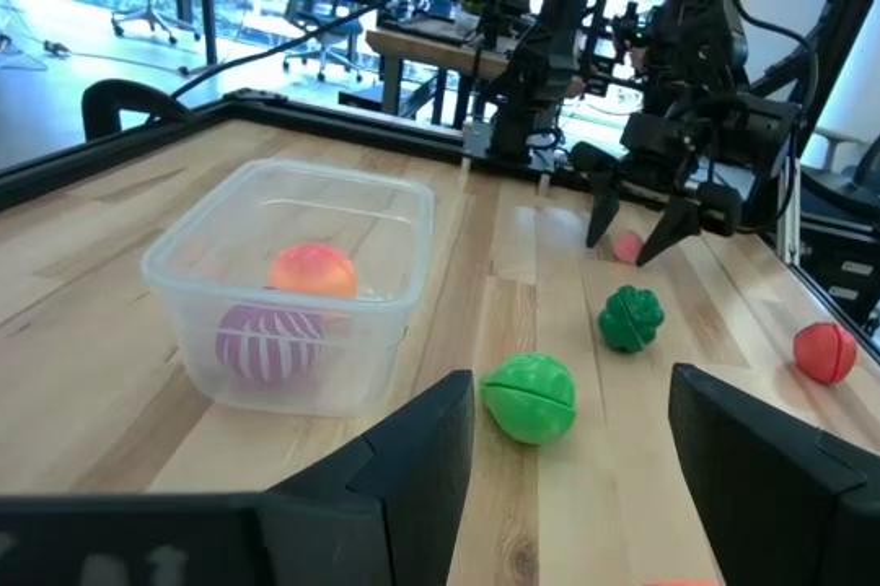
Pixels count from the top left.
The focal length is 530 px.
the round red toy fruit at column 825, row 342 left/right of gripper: right
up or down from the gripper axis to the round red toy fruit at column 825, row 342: down
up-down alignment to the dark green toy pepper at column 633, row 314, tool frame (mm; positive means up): -88
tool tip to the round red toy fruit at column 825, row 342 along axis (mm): 288
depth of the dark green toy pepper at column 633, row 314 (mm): 387
